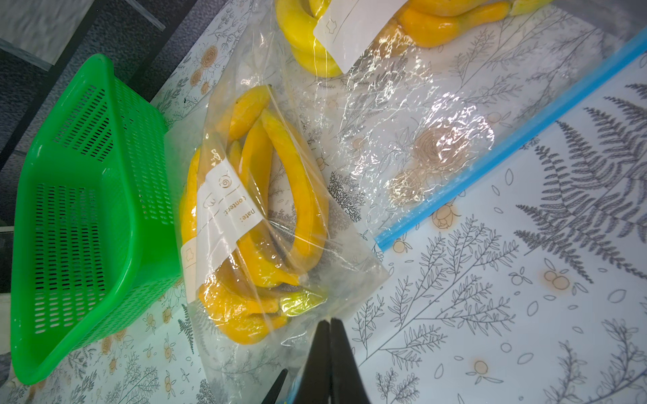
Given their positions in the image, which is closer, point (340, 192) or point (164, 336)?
point (340, 192)

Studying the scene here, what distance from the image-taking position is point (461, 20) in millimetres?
201

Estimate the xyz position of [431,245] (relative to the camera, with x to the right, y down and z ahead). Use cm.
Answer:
(9.0, 3.3, 19.4)

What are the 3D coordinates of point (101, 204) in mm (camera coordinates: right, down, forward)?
(-436, 1, 440)

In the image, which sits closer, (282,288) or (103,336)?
(282,288)

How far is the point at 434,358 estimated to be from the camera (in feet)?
0.586

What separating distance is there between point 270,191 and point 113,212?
362 millimetres

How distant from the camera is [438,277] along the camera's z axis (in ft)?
0.616

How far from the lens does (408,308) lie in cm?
19.3

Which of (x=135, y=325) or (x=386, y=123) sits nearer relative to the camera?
(x=386, y=123)

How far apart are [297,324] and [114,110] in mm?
327

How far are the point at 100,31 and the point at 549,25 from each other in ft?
2.019

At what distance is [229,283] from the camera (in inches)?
7.97

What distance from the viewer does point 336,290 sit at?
214 millimetres

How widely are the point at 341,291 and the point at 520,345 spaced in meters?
0.135

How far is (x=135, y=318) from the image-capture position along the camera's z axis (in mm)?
320

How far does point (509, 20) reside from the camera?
0.662 ft

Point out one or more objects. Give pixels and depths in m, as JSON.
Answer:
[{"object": "banana stems", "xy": [301, 300], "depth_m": 0.204}]
